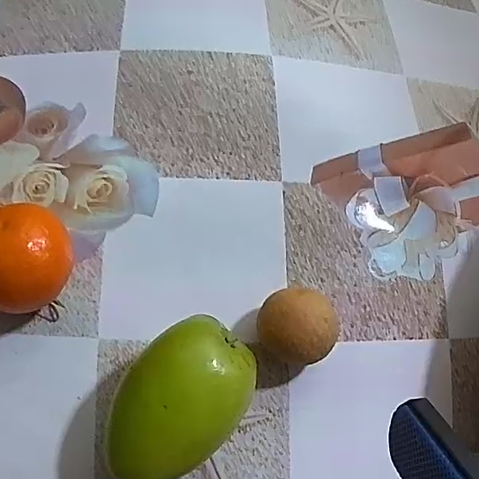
Which would be the incorrect pick if the instruction was 'take the one on the left in this view', the green oval fruit located at column 179, row 402 or the small brown fruit located at column 296, row 325?
The small brown fruit.
To line the green oval fruit located at column 179, row 402 up horizontally with the small brown fruit located at column 296, row 325 in the image, which way should it not slide, right or left?
Left.
